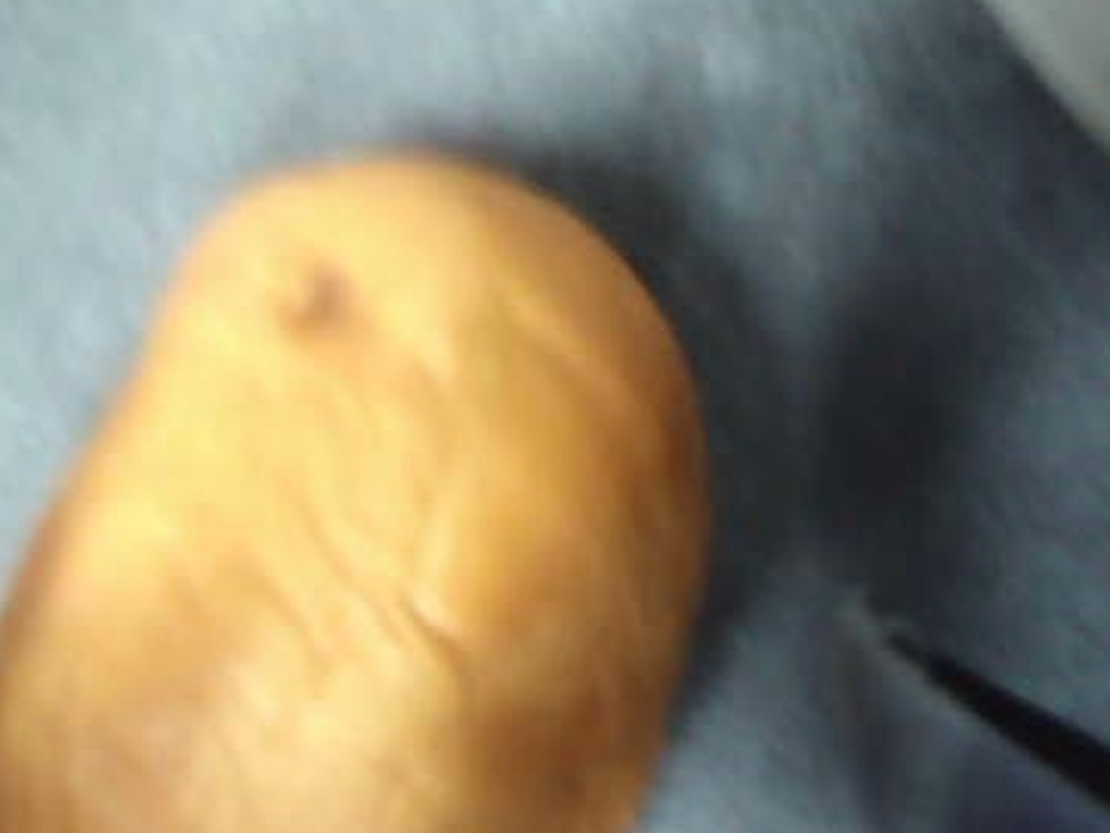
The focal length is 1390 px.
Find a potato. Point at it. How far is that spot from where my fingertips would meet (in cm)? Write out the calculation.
Where the fingertips would meet: at (387, 642), depth ≈ 13.4 cm
Potato: at (337, 627), depth ≈ 10.1 cm
Forward = object depth - fingertip depth = 10.1 - 13.4 = -3.3 cm
Right of the fingertips ≈ -0.4 cm
Down from the fingertips ≈ -0.7 cm
Distance = √(forward² + right² + down²) = √((-3.3)² + (-0.4)² + (-0.7)²) = 3.4 cm
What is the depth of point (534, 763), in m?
0.102
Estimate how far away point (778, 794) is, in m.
0.145
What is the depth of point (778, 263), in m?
0.146
